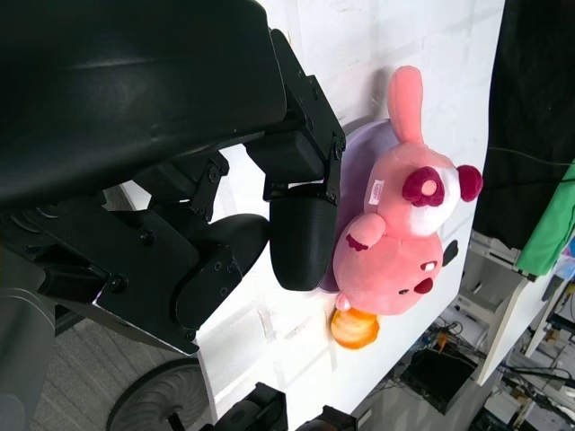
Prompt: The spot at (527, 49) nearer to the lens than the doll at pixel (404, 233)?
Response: Nope.

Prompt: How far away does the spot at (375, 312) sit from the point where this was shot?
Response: ~0.379 m.

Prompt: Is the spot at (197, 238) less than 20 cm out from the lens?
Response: Yep.

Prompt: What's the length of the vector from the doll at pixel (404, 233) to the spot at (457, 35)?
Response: ~0.264 m.

